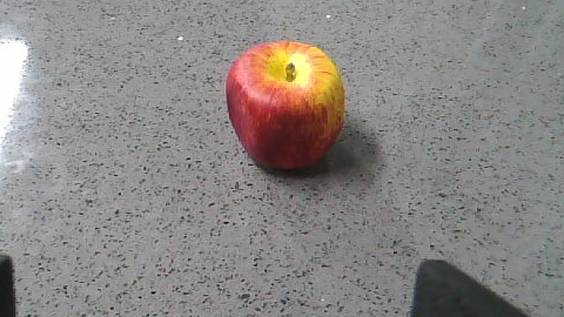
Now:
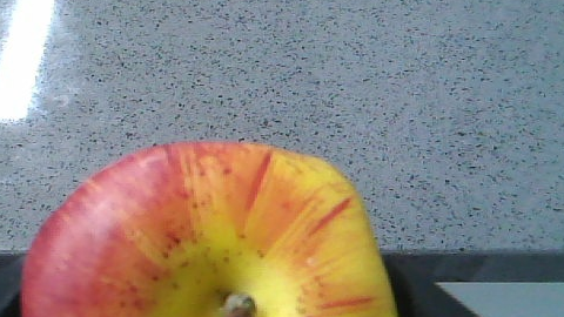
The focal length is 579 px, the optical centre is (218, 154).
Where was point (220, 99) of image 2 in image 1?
[188, 161]
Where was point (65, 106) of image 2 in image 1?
[19, 171]
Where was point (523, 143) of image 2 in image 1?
[507, 204]
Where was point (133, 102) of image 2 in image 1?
[94, 166]
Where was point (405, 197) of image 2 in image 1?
[390, 265]
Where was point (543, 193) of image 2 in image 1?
[533, 257]
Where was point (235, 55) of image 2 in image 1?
[203, 116]
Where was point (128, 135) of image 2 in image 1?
[88, 202]
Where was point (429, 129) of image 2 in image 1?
[409, 191]
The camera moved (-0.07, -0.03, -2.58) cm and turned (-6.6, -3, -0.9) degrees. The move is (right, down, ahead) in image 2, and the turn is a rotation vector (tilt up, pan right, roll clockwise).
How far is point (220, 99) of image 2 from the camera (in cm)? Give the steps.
In image 1: (188, 161)
Lens distortion: small
Without the rotation = (188, 161) rotated by (6.6, 3, 0.9) degrees = (219, 94)
Parallax in y = 94 - 99 = -5 px, too small to triangulate
Depth ≈ 39.0 cm
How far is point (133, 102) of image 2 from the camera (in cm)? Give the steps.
In image 1: (94, 166)
Lens distortion: small
Without the rotation = (94, 166) rotated by (6.6, 3, 0.9) degrees = (125, 98)
Parallax in x = 125 - 133 = -8 px, too small to triangulate
Depth ≈ 38.7 cm
